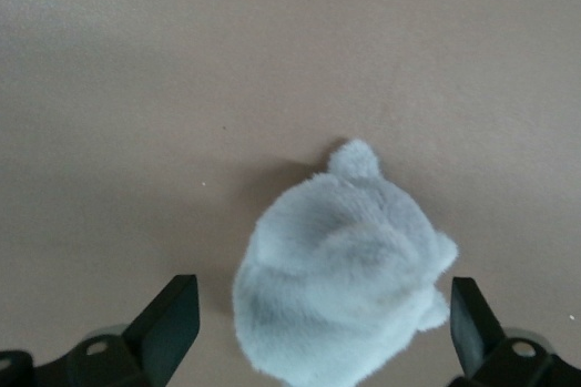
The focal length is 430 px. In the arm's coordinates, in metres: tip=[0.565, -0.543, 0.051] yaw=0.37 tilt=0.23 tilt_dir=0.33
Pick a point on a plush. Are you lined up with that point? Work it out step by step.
Plush: at (334, 292)
Where the gripper would land: (324, 301)
Gap right in the picture ≈ 0.002 m
Gap up in the picture ≈ 0.008 m
Picture right, in the arm's axes = (cos(yaw), sin(yaw)) = (cos(0.37), sin(0.37)) = (0.932, 0.362)
Picture up, in the arm's axes = (-sin(yaw), cos(yaw)) = (-0.362, 0.932)
Move = gap right * picture right + gap up * picture up = 0.002 * (0.932, 0.362) + 0.008 * (-0.362, 0.932) = (-0.001, 0.008) m
Target = tip + move = (0.565, -0.543) + (-0.001, 0.008) = (0.564, -0.535) m
Distance to move = sqrt((-0.001)^2 + 0.008^2) = 0.008 m
Lined up (within 0.02 m)? 0.008 < 0.02, so yes
